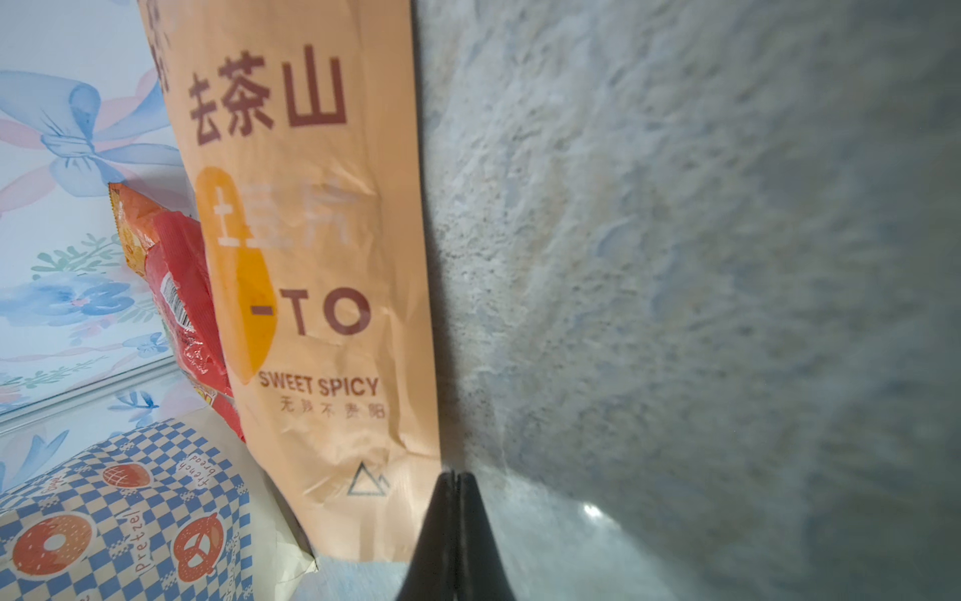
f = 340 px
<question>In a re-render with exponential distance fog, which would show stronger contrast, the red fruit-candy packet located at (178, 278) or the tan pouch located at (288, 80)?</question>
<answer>the tan pouch</answer>
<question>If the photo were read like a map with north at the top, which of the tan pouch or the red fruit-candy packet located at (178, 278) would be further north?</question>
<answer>the tan pouch</answer>
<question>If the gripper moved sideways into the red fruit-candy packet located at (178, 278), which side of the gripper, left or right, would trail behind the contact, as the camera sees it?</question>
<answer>right</answer>
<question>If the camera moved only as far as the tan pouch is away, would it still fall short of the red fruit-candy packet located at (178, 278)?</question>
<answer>yes</answer>
